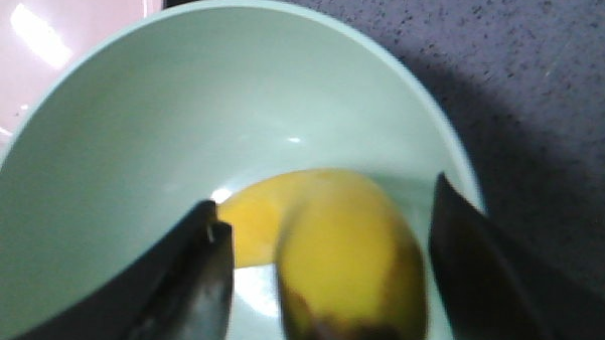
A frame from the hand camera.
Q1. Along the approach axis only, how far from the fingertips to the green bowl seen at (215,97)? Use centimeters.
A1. 12.7

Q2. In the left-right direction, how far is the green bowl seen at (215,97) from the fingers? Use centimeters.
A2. left: 5.4

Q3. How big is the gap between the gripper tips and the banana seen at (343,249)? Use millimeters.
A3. 5

